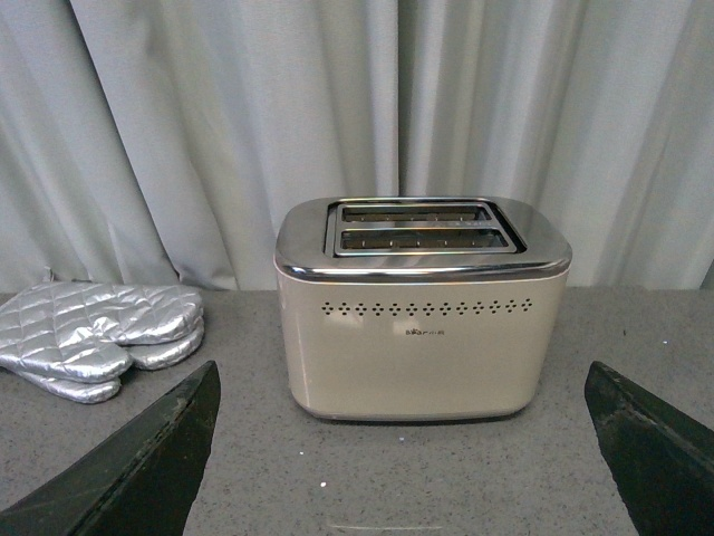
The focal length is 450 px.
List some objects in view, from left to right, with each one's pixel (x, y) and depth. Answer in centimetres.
1. silver oven mitt: [75, 341]; 49.0 cm
2. white curtain: [153, 141]; 50.7 cm
3. cream toaster: [395, 308]; 35.1 cm

